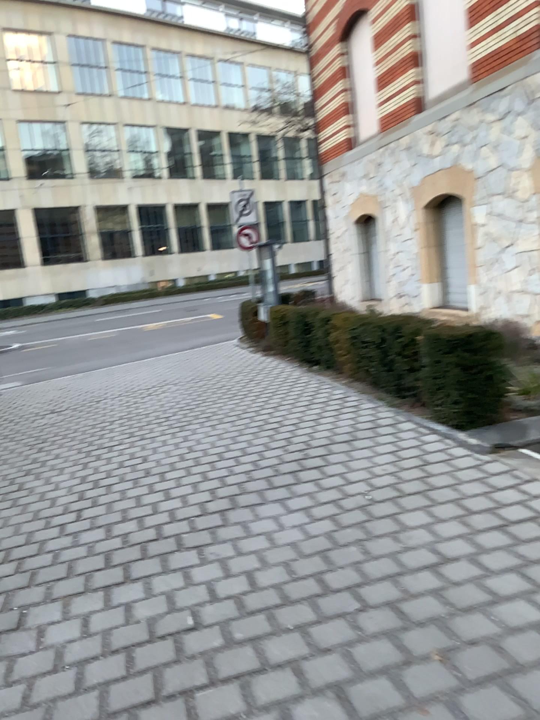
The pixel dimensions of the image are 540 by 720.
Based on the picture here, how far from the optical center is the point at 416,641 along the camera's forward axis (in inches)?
88.0

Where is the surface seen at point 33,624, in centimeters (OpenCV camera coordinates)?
(-108, 125, 276)

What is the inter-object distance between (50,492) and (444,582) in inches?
119

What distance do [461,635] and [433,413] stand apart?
9.08 ft

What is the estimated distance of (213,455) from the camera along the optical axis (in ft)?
15.8

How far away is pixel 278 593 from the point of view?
8.91 ft

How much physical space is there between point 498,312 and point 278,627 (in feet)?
11.2

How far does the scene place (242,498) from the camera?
392 cm

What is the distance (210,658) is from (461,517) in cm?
158

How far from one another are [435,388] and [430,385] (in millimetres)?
55

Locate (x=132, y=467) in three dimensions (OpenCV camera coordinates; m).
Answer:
(-1.09, 0.92, 4.80)

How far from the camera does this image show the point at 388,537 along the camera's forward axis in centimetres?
312

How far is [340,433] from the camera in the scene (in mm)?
4988

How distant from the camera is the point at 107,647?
2494 mm

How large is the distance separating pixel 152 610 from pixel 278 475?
1.65m

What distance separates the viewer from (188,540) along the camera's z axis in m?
3.40

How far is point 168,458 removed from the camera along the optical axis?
193 inches

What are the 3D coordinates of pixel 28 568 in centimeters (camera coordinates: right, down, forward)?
(-133, 120, 332)
